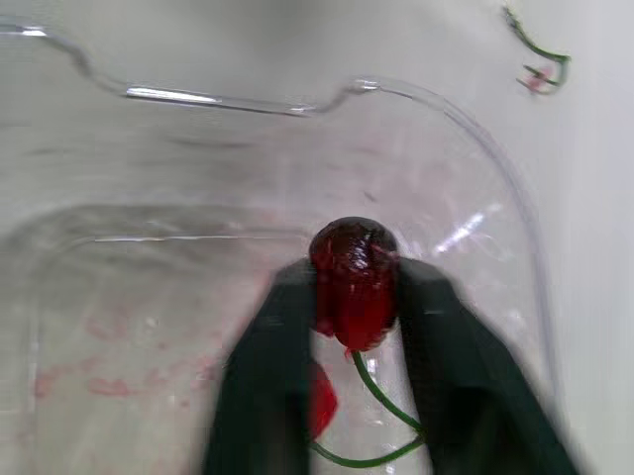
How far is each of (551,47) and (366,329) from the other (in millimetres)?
225

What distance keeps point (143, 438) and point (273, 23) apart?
0.540ft

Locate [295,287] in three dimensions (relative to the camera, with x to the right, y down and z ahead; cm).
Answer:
(-0.5, 1.1, 8.3)

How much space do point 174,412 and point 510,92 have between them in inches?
8.55

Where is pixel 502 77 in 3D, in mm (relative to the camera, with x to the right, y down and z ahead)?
(99, -86, 205)

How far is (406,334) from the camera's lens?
0.085 metres

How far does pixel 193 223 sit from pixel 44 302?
0.052 meters

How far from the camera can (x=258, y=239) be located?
0.484ft

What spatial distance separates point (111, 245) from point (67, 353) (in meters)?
0.036

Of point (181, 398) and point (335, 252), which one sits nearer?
point (335, 252)

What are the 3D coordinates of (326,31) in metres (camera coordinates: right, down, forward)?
(0.004, -0.092, 0.171)

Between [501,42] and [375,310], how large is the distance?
0.635ft

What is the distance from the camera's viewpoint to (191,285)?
0.137 metres

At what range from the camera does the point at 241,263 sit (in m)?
0.144

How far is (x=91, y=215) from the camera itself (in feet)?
0.424

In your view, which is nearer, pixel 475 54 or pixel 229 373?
pixel 229 373

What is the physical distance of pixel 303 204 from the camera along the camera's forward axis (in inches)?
6.12

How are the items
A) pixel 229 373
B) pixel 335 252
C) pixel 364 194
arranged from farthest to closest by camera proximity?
pixel 364 194, pixel 335 252, pixel 229 373

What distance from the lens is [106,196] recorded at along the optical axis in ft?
0.433

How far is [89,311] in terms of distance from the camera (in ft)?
0.409

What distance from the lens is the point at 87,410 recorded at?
0.120 meters

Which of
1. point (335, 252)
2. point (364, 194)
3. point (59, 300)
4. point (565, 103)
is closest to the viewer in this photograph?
point (335, 252)

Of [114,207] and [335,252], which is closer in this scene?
[335,252]
